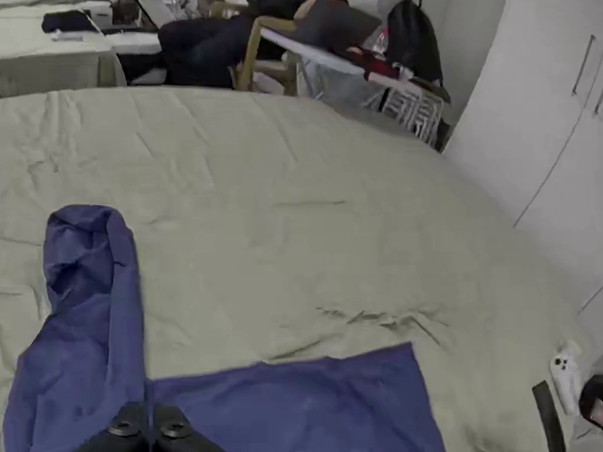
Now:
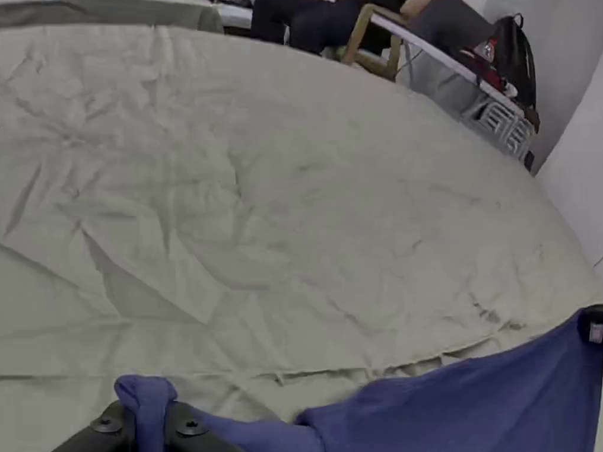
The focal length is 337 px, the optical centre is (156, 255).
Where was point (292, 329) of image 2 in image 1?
[133, 358]
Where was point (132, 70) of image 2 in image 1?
[24, 151]
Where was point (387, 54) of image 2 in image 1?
[285, 58]
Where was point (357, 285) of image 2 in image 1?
[193, 315]
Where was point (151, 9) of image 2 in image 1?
[52, 65]
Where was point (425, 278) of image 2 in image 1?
[266, 296]
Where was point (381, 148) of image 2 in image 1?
[244, 180]
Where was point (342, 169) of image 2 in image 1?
[196, 214]
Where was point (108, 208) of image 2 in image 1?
[4, 289]
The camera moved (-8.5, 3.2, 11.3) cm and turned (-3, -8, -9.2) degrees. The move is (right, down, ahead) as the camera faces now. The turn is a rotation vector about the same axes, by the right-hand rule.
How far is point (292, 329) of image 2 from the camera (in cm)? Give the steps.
In image 1: (133, 358)
Lens distortion: too large to triangulate
Estimated depth ≈ 21.6 cm
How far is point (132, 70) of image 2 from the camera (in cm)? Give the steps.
In image 1: (24, 151)
Lens distortion: too large to triangulate
Estimated depth ≈ 44.9 cm
